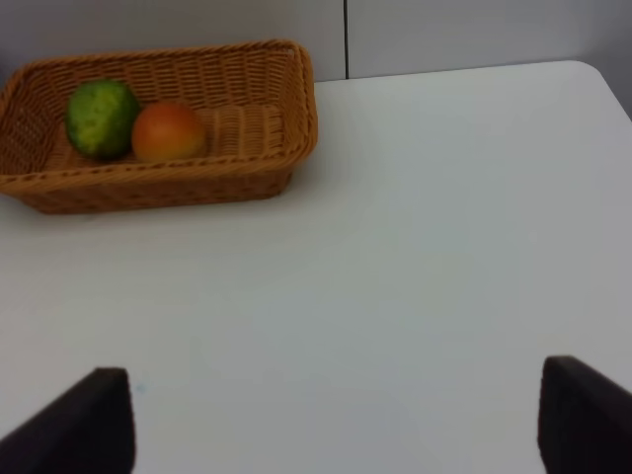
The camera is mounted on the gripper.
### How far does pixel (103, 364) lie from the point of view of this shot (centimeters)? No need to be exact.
42 centimeters.

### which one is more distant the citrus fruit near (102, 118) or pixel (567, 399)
The citrus fruit near (102, 118).

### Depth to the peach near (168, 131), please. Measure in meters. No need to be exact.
0.50 meters.

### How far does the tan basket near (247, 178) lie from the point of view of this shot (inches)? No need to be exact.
19 inches.

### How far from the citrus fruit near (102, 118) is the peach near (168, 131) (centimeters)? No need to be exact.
6 centimeters.

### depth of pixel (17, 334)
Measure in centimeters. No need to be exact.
45 centimeters.

